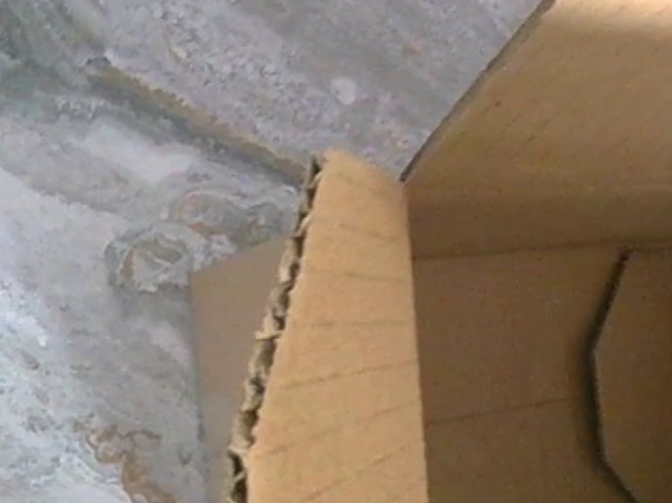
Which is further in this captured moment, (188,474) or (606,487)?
(606,487)

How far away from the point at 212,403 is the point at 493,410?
0.378 ft

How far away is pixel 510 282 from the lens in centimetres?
34.3

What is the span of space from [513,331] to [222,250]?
0.12 meters

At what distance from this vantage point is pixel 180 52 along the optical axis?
306 mm

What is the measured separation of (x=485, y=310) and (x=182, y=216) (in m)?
0.12

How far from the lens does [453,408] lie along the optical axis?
328mm

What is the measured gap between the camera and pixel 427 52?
34.5cm

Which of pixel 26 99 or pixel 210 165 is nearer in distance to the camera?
pixel 26 99

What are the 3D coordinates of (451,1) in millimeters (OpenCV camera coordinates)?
(48, -103, 351)

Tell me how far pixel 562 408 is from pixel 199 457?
15.4 cm

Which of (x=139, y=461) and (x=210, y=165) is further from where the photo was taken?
(x=210, y=165)

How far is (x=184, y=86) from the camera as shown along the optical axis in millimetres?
305

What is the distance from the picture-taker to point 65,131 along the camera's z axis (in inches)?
11.38

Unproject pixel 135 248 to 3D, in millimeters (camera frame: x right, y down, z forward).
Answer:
(-67, 0, 293)

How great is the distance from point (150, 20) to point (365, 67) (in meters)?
0.08

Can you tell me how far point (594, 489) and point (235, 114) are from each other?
0.707 feet

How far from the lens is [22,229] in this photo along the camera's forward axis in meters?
0.28

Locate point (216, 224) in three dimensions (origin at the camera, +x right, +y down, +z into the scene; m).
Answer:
(-0.041, -0.009, 0.304)

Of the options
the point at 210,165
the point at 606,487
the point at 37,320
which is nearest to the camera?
the point at 37,320

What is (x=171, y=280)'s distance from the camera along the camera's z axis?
0.30m

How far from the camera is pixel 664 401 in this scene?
14.41 inches

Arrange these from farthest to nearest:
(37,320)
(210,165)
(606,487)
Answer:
1. (606,487)
2. (210,165)
3. (37,320)
